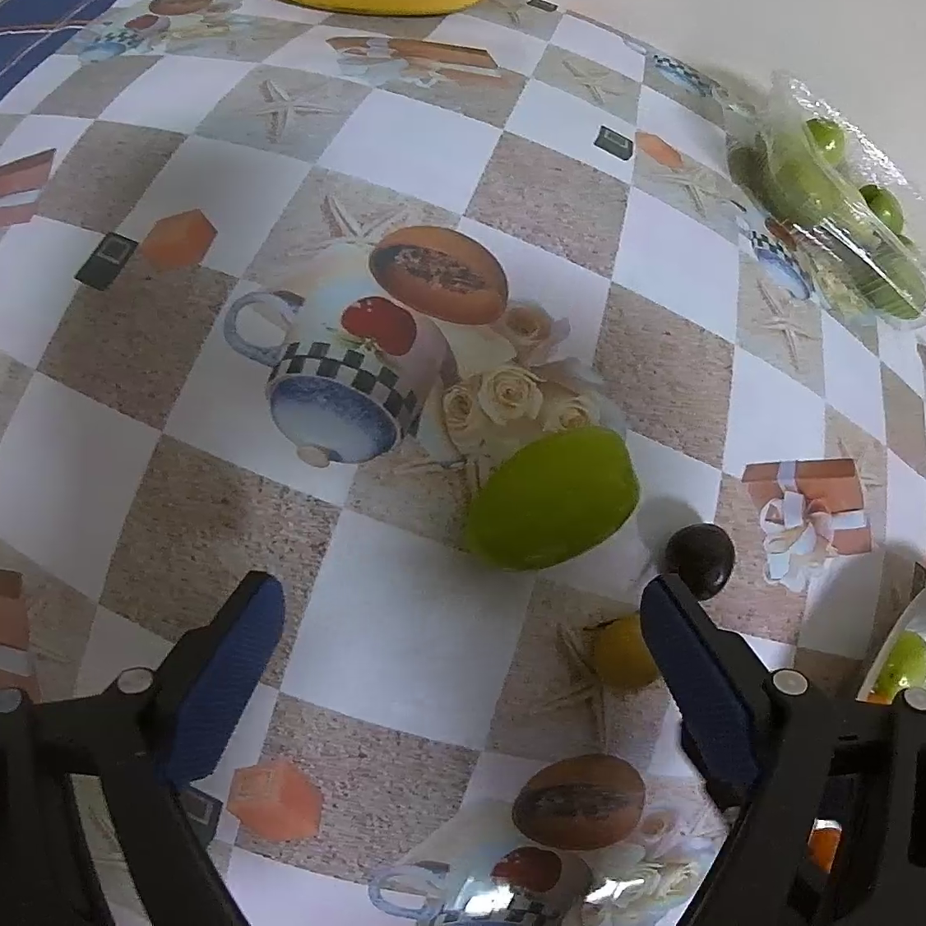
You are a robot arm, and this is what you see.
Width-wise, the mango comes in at 0.035 m.
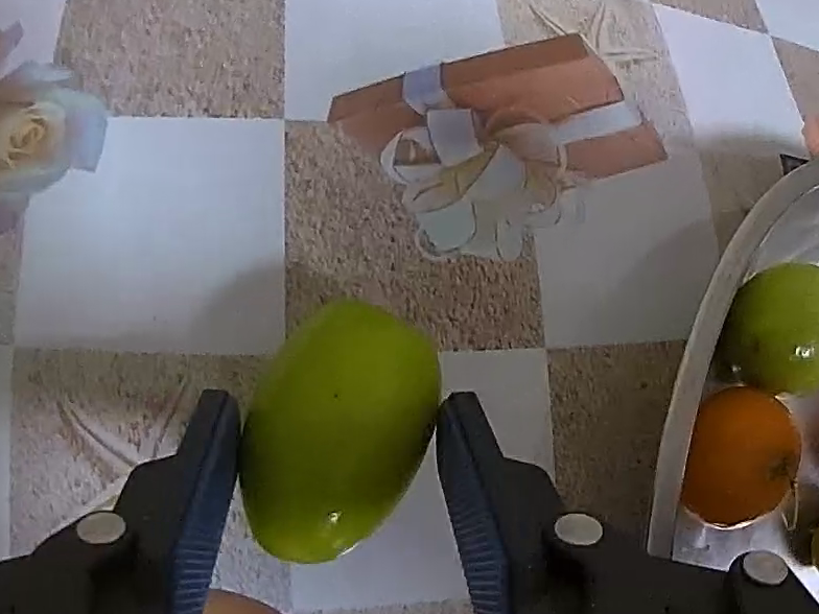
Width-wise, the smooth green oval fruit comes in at 0.035 m.
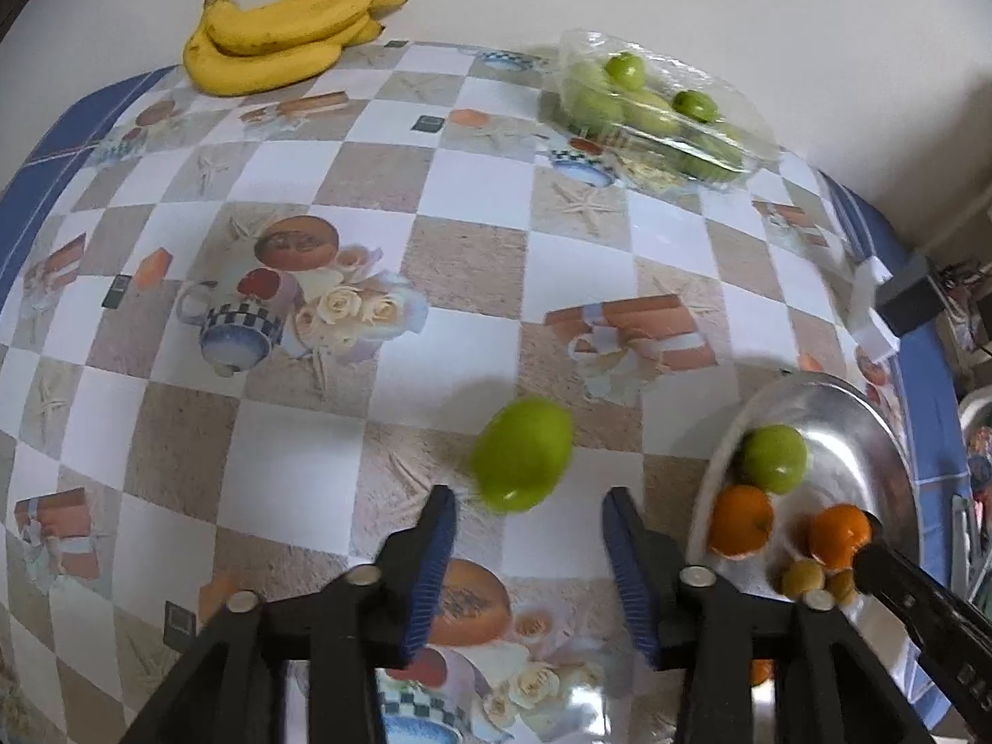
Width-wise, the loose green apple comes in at 0.036 m.
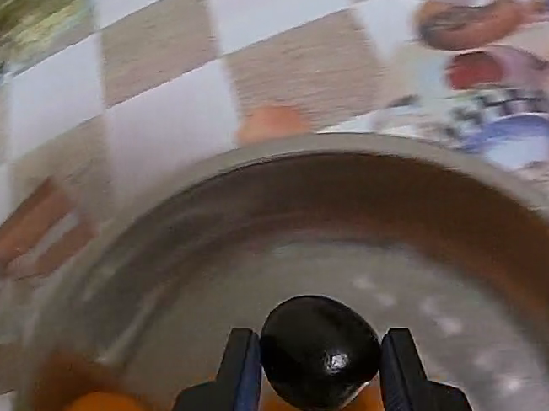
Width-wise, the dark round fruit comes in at 0.028 m.
